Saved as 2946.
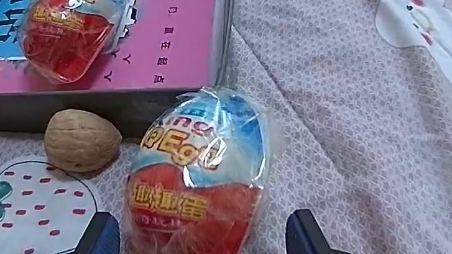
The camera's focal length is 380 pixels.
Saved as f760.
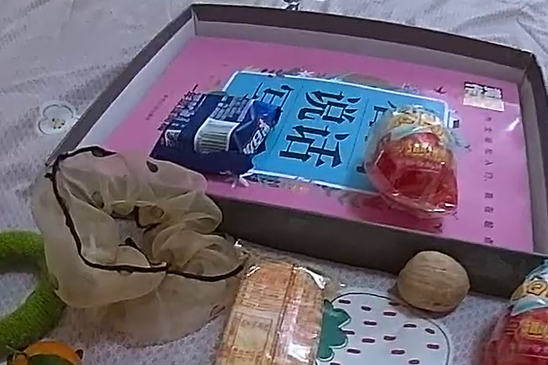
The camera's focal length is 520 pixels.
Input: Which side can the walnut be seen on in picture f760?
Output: right
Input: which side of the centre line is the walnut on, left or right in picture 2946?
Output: left
